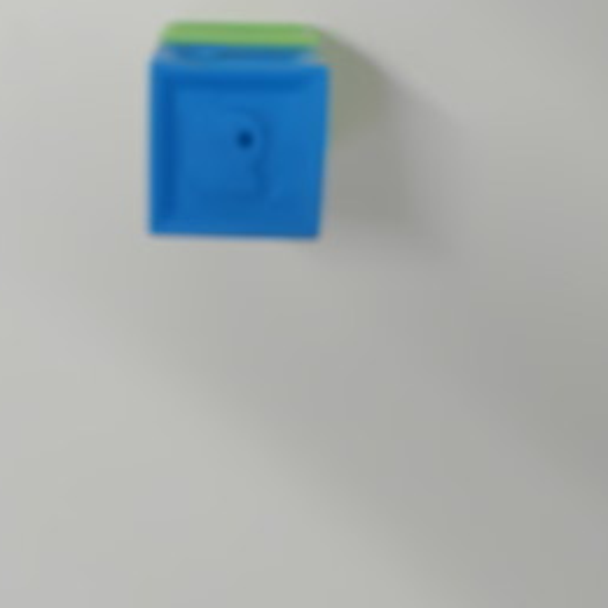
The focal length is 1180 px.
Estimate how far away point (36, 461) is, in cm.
49.8
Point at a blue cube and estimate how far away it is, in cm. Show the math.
Location: (239, 106)
Edges: (154, 129), (327, 132)
Size in the image = sqrt((327 - 154)^2 + (132 - 129)^2) = 173 px
Real size: about 5.3 cm
Distance from the camera = focal length * real size / size in the image = 1180 * 5.3 / 173 = 36.2 cm
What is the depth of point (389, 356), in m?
0.484
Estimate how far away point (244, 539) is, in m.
0.507
